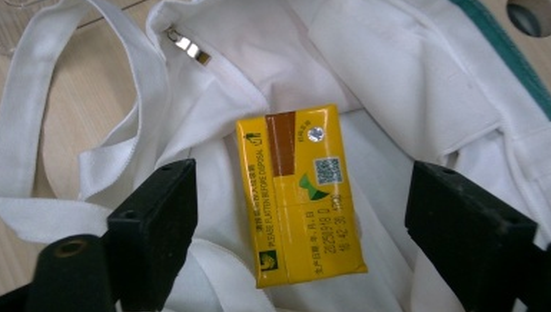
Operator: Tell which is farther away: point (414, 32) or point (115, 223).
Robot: point (414, 32)
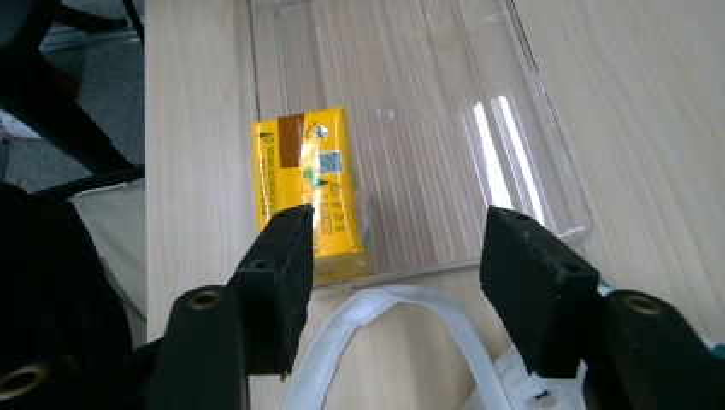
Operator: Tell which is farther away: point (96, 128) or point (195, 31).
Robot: point (96, 128)
